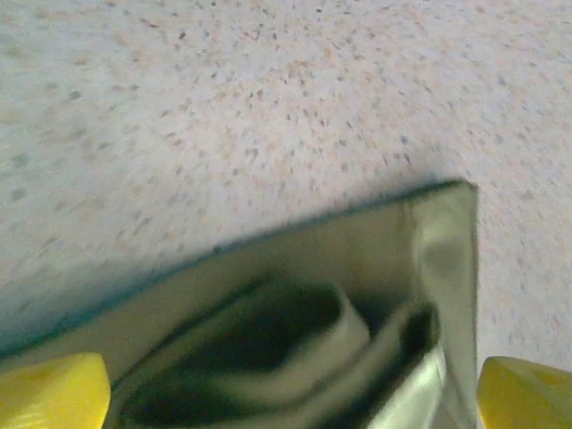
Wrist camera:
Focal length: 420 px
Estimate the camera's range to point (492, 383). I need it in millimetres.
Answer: 82 millimetres
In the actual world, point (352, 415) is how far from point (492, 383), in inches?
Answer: 3.5 inches
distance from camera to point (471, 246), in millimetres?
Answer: 222 millimetres
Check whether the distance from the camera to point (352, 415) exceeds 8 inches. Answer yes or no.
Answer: no
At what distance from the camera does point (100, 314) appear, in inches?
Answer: 5.9 inches
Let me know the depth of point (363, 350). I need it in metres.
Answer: 0.168 metres
